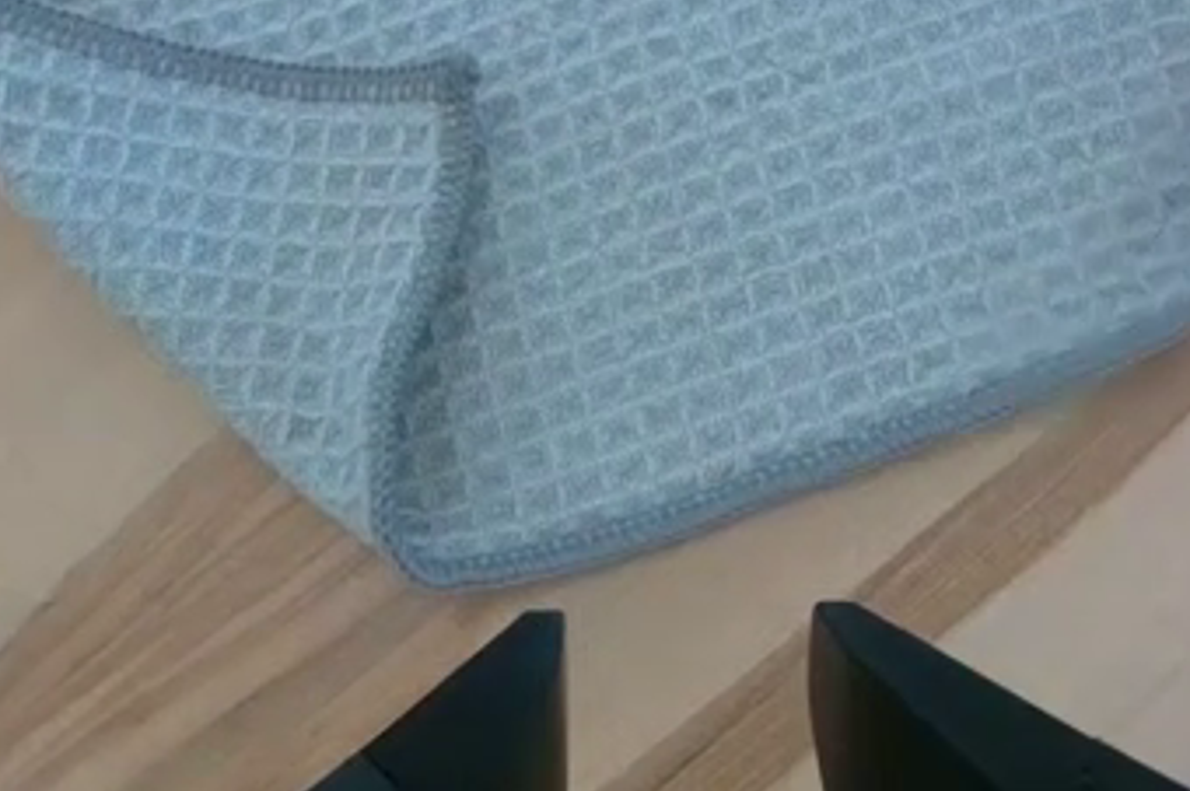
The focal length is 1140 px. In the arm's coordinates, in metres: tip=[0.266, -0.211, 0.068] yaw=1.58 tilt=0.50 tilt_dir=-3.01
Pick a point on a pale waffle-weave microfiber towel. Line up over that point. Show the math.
Pale waffle-weave microfiber towel: at (631, 155)
Going straight down, the gripper lands at: (675, 647)
Offset right in the picture ≈ -0.006 m
Offset up in the picture ≈ 0.086 m
Picture right, in the arm's axes = (cos(yaw), sin(yaw)) = (cos(1.58), sin(1.58)) = (-0.009, 1.000)
Picture up, in the arm's axes = (-sin(yaw), cos(yaw)) = (-1.000, -0.009)
Move = offset right · picture right + offset up · picture up = -0.006 · (-0.009, 1.000) + 0.086 · (-1.000, -0.009) = (-0.086, -0.007) m
Goal = tip + move = (0.266, -0.211) + (-0.086, -0.007) = (0.180, -0.218) m
Length of the move = √((-0.086)² + (-0.007)²) = 0.086 m
Lined up already (within 0.02 m)? 0.086 ≥ 0.02, so no
